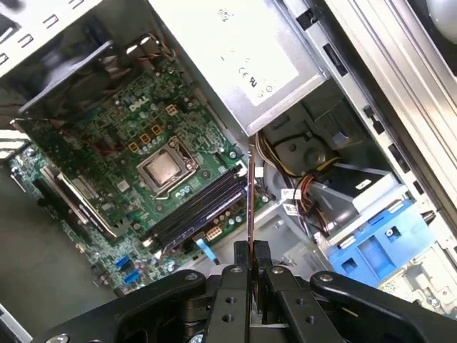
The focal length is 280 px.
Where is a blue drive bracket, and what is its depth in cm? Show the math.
Position in the image: (397, 234)
Edge pixels: (365, 224), (397, 269)
Apparent size = sqrt((397 - 365)^2 + (269 - 224)^2) = 55 px
Actual size: about 4.5 cm
Depth = focal length * actual size / apparent size = 280 * 4.5 / 55 = 22.9 cm
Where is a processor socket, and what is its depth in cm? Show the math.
Position in the image: (170, 164)
Edge pixels: (147, 184), (187, 151)
Apparent size = sqrt((187 - 147)^2 + (184 - 151)^2) = 52 px
Actual size: about 6.6 cm
Depth = focal length * actual size / apparent size = 280 * 6.6 / 52 = 35.5 cm
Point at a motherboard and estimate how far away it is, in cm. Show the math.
Position in the image: (140, 179)
Edge pixels: (62, 225), (207, 111)
Apparent size = sqrt((207 - 62)^2 + (225 - 111)^2) = 184 px
Actual size: about 24.3 cm
Depth = focal length * actual size / apparent size = 280 * 24.3 / 184 = 37.0 cm
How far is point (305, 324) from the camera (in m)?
0.078
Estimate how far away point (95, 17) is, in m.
0.212
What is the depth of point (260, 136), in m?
0.356
